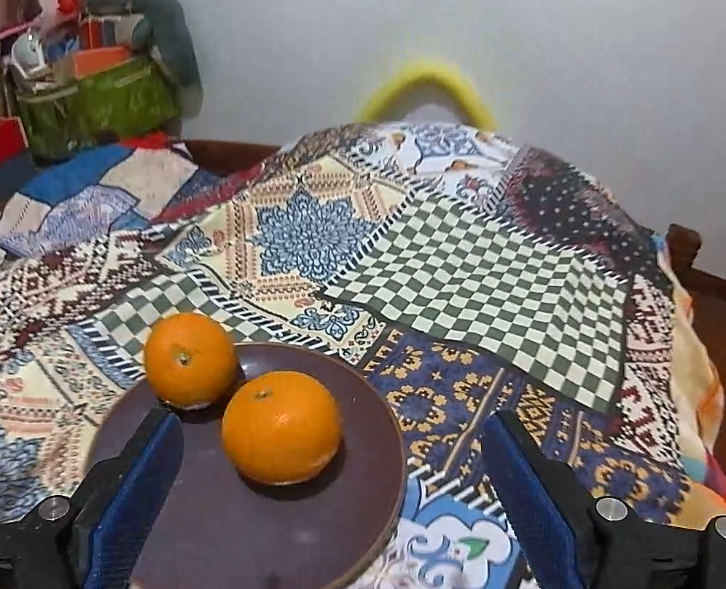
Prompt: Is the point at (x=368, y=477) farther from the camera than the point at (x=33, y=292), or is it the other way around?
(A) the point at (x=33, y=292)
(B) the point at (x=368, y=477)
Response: (A)

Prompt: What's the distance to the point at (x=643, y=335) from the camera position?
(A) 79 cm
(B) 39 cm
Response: (B)

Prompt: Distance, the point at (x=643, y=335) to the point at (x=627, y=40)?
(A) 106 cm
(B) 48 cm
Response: (A)

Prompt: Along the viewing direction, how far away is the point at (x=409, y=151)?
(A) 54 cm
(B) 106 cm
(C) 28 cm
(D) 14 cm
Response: (A)

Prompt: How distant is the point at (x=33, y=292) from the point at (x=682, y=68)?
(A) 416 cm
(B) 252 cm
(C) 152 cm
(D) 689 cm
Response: (C)

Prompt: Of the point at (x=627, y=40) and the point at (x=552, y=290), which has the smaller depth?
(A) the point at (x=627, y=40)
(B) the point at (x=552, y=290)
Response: (B)

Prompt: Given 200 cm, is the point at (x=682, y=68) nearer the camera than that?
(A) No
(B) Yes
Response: (B)

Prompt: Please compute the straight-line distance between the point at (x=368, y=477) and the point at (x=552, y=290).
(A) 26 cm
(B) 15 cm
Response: (A)

